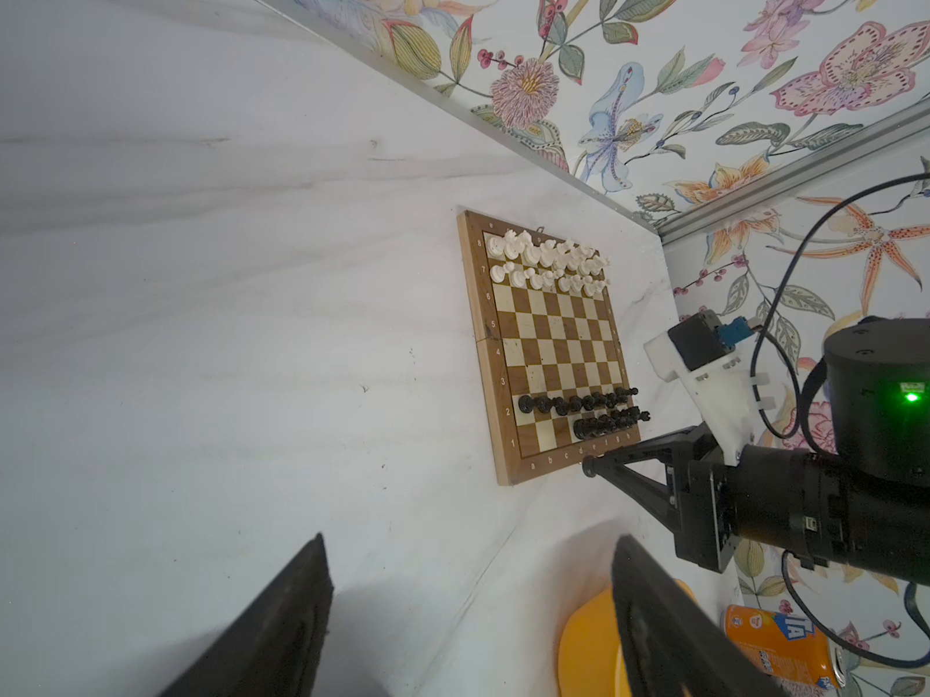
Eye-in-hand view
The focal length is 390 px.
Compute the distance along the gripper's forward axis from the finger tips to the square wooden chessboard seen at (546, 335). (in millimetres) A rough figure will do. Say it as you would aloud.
Three hundred six millimetres.
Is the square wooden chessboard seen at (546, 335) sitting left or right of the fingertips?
Right.
